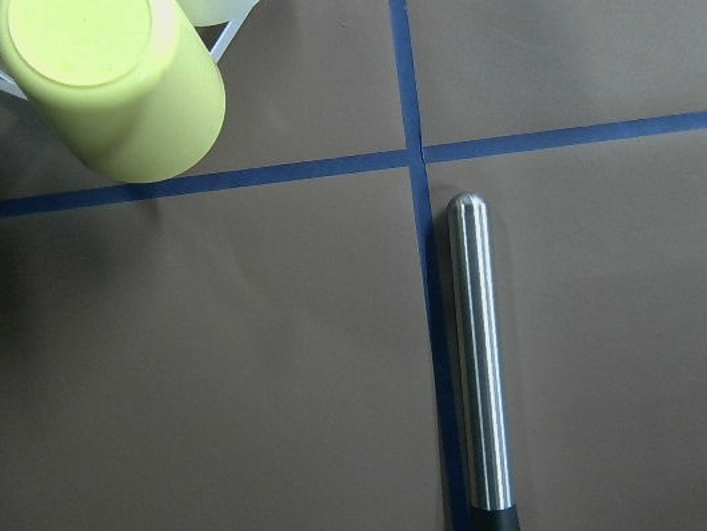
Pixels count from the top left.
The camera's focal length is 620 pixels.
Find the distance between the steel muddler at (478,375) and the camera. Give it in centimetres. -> That's 34.2 cm.
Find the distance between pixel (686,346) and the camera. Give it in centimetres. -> It's 35.1 cm away.
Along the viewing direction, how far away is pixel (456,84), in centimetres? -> 34.8 cm from the camera.
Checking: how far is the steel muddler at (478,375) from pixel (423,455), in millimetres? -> My estimate is 59 mm.
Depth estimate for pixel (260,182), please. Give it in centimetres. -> Looks like 35.4 cm.
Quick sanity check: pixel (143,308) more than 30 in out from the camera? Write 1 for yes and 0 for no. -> 0
